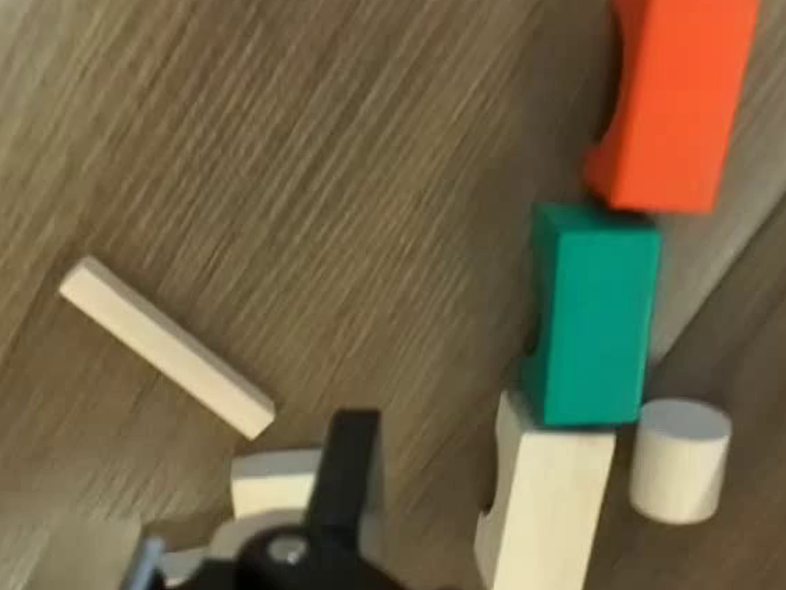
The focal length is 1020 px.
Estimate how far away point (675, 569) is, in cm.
37.3
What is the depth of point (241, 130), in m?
0.28
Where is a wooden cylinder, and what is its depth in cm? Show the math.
Location: (679, 459)
Opposite edges: (667, 523), (689, 400)
Apparent span = √((689 − 667)² + (523 − 400)²) = 125 px
Physical span ≈ 4.1 cm
Depth = focal length × physical span / apparent span = 1020 × 4.1 / 125 = 33.5 cm
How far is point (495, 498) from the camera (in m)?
0.32
